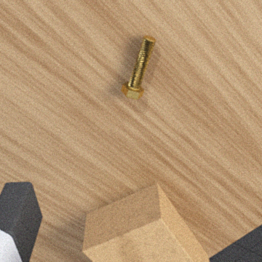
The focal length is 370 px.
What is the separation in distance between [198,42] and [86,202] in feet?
0.505

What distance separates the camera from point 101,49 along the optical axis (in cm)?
22.8

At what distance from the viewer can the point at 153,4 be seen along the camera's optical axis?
8.37 inches

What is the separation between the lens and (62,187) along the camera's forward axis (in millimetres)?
288

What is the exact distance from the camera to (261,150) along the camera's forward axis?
27.1 cm

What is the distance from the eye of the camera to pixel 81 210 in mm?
302

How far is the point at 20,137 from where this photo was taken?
0.860 feet

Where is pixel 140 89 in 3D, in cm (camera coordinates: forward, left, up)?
(23.4, -0.6, 2.6)

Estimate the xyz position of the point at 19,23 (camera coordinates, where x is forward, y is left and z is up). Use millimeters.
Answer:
(219, 64, 62)

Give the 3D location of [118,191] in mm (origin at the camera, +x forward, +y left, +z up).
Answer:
(292, 10, -48)

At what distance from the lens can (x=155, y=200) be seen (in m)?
0.273

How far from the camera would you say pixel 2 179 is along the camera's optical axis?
282mm

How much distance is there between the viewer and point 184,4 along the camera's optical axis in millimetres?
212
